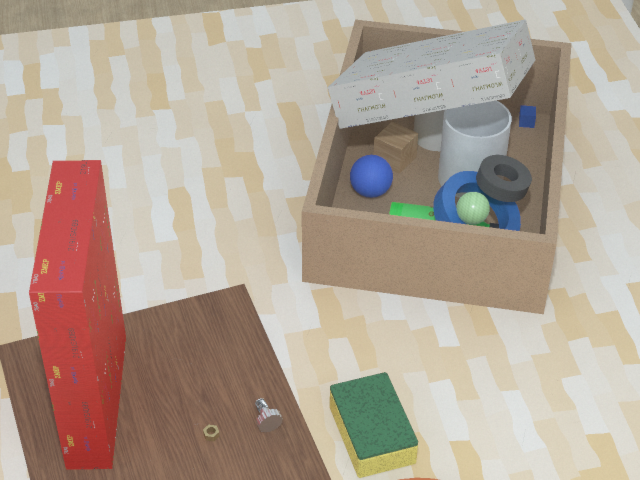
Prompt: Given the box near 79,313 and the point at 439,97, return the one farther from the camera.
Response: the point at 439,97

Prompt: Tell me how far into the scene the bolt near 267,417 sits, measured from the camera. (in meters)
Response: roughly 1.47 m

Prompt: Identify the one closer to the camera: the cube near 527,116 or the point at 423,372.
Response: the point at 423,372

Prompt: Camera-to-point at 352,162 range? (in meters)
Response: roughly 1.82 m

